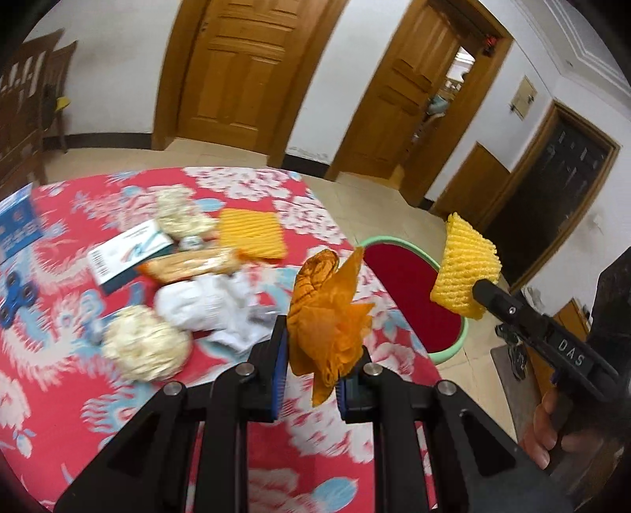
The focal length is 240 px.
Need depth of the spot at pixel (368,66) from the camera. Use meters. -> 1.171 meters
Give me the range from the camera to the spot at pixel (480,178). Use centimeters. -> 192.3 centimeters
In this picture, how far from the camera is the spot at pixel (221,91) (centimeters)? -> 135.9 centimeters
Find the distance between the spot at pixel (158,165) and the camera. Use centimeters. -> 124.5 centimeters
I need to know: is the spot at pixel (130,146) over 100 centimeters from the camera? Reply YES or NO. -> YES
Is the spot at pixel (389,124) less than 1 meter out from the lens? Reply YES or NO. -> NO
